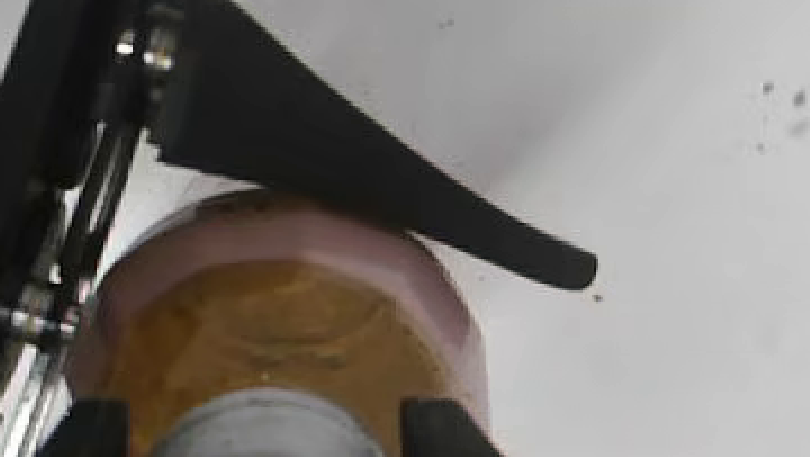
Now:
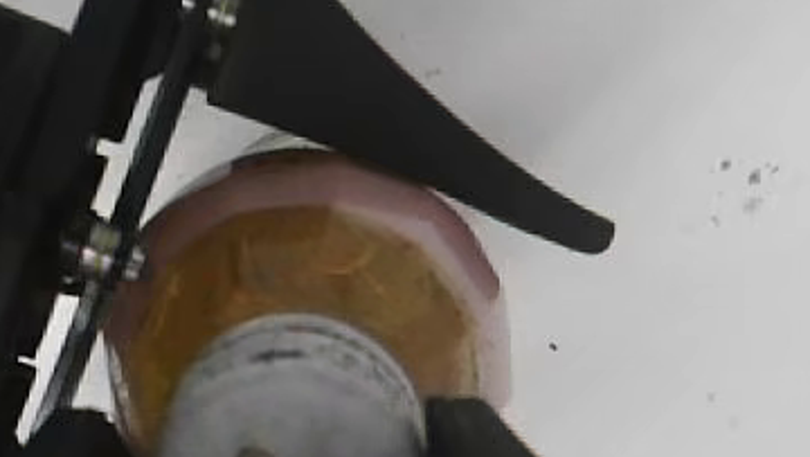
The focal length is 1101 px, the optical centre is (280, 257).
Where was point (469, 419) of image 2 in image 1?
on the gripper
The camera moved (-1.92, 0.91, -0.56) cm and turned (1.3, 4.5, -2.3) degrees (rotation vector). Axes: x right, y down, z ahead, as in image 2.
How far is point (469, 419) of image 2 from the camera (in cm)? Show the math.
Same point in image 1: it moves with the camera, so can't triangulate
Depth: about 11.1 cm
